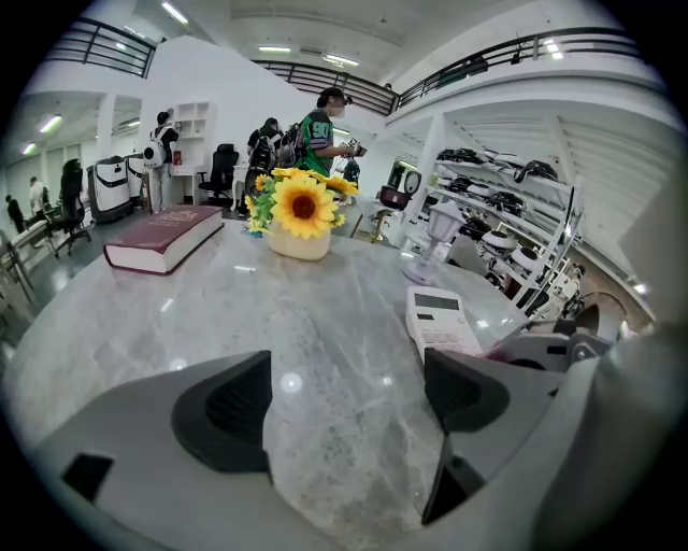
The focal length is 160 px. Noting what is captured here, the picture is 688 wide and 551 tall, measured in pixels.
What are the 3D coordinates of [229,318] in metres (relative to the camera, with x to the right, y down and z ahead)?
(-0.136, 0.050, 0.158)

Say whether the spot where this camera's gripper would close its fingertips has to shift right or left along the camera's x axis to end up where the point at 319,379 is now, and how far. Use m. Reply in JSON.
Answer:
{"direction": "left", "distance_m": 0.035}

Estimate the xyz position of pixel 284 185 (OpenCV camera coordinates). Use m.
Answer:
(-0.091, -0.127, 0.207)

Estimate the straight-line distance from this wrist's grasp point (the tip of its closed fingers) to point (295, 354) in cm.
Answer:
7.9

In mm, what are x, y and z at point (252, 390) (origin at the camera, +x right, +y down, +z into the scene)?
(-55, 67, 73)

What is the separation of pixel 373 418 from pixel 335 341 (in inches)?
3.47

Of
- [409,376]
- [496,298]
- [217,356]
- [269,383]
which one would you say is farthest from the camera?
[496,298]

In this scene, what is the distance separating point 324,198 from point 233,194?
3.04m

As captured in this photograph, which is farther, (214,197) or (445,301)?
(214,197)

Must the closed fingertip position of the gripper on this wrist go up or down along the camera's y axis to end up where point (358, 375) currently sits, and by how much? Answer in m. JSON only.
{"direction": "down", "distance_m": 0.050}

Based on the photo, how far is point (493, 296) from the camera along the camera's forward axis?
43.8 centimetres

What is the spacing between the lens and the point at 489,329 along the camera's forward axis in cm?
27.3

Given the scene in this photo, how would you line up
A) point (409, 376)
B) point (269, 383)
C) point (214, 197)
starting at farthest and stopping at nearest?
point (214, 197)
point (409, 376)
point (269, 383)

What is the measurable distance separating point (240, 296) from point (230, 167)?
3.39 meters

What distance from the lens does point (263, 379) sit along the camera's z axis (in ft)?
0.29

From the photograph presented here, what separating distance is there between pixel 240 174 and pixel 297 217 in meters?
3.00

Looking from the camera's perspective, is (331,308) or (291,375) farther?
(331,308)

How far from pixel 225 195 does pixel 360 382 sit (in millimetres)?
3531

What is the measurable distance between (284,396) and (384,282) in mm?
254

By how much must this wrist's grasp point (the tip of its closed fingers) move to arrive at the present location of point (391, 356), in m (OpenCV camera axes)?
(0.044, 0.045, 0.067)

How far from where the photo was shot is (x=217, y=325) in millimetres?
145

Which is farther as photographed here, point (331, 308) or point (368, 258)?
point (368, 258)

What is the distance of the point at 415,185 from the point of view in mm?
1631

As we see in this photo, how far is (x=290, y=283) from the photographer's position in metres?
0.24

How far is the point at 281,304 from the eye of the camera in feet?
0.66

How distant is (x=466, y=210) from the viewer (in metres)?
1.76

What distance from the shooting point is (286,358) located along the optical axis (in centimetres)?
14.4
